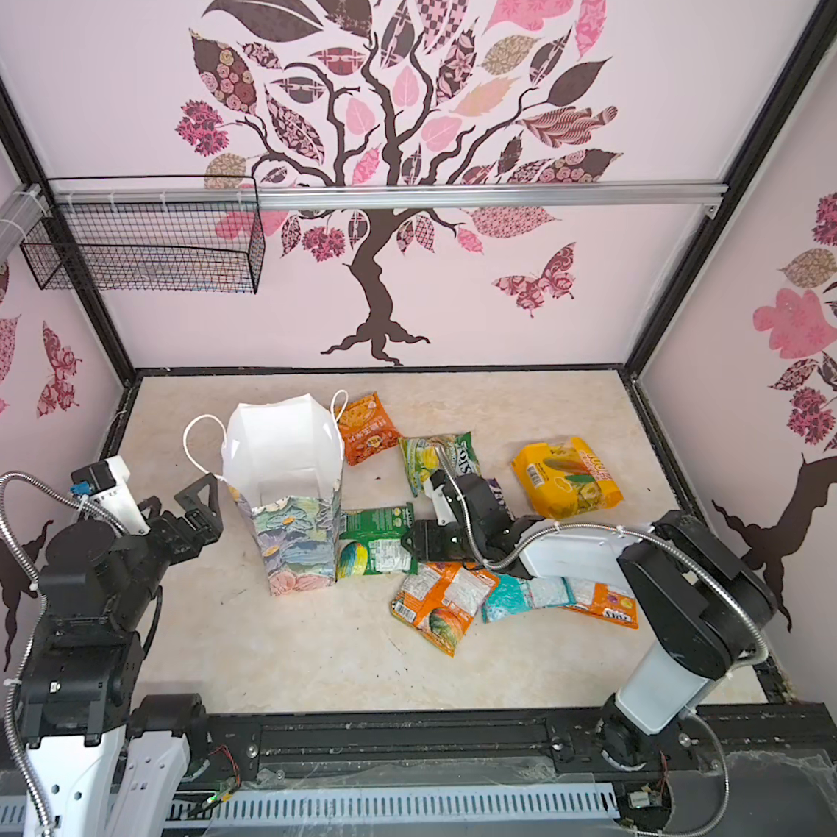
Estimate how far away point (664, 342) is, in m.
1.182
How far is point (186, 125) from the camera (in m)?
0.859
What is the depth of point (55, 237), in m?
0.953
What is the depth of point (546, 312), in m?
1.190
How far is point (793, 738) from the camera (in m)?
0.771
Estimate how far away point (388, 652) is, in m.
0.846
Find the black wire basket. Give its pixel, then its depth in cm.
(184, 246), 81.4 cm
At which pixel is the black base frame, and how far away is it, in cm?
(780, 770), 74.1 cm
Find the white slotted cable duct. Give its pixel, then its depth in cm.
(581, 797), 72.2 cm
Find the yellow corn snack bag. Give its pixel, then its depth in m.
(560, 476), 0.986 m
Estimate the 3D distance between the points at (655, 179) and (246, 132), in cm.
71.9
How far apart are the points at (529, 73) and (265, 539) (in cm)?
80.4
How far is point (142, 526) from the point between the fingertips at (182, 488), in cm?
10.5
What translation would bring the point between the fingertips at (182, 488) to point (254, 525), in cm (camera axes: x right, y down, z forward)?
8.0, 5.7, 4.9
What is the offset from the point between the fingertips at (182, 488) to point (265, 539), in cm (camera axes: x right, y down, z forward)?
9.1, 8.3, 8.1
